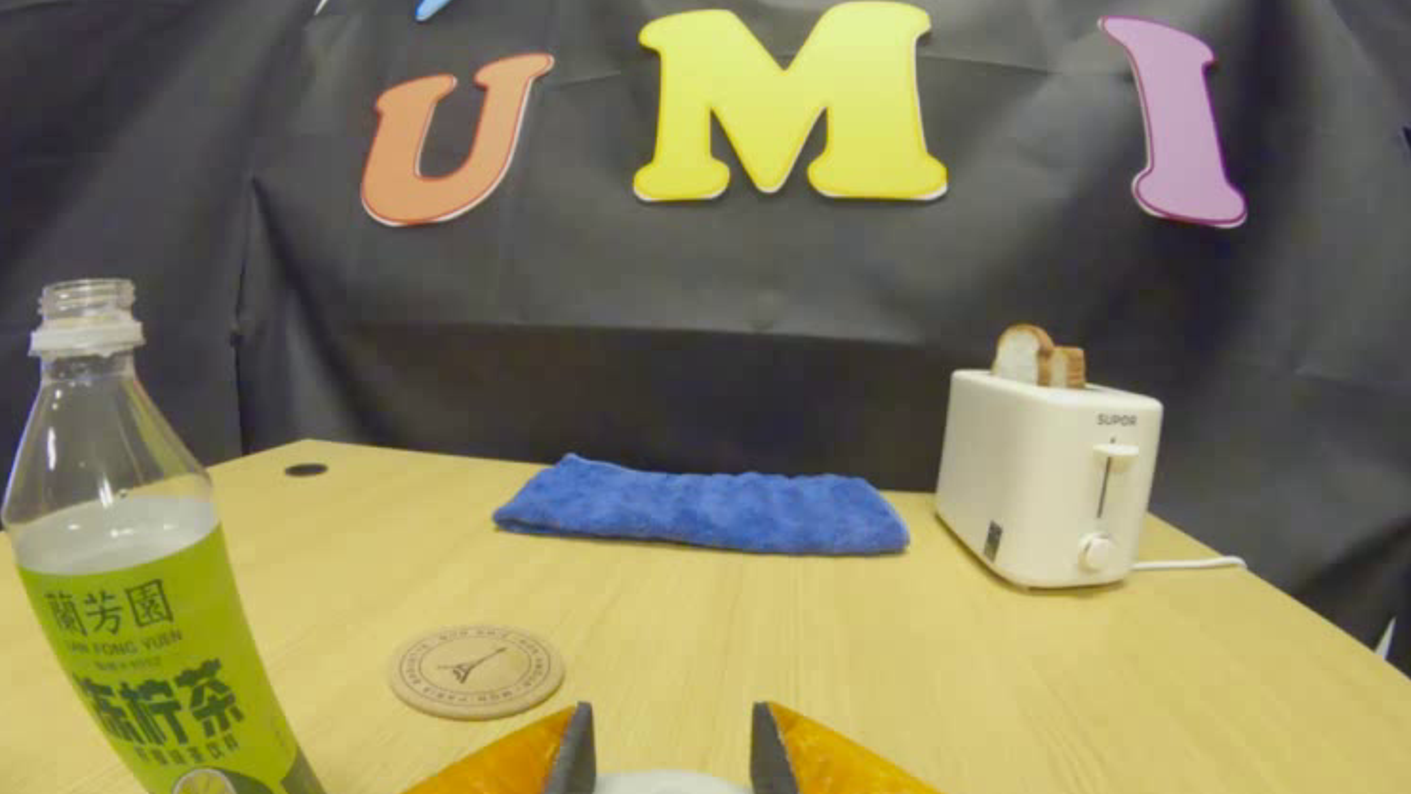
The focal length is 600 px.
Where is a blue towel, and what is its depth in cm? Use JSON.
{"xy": [701, 507], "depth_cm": 52.3}
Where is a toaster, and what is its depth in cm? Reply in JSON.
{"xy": [1048, 478], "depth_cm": 36.7}
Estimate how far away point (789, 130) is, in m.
0.593
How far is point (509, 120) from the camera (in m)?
0.684
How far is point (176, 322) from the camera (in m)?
0.669
